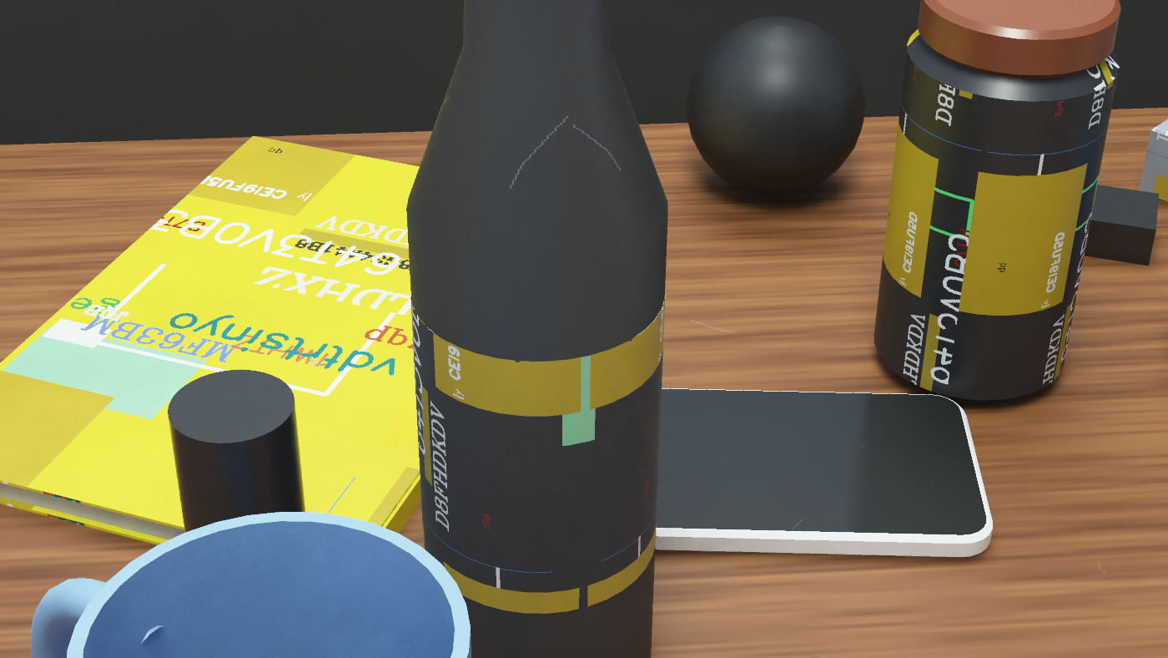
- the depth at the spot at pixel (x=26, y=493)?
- Approximately 54.2 cm.
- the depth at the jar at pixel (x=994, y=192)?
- Approximately 54.2 cm.
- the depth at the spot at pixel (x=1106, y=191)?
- Approximately 67.9 cm.
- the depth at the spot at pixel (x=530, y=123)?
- Approximately 38.7 cm.
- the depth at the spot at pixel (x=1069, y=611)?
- Approximately 51.0 cm.
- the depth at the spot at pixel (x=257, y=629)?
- Approximately 39.0 cm.
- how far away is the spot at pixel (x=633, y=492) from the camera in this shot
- Approximately 44.2 cm.
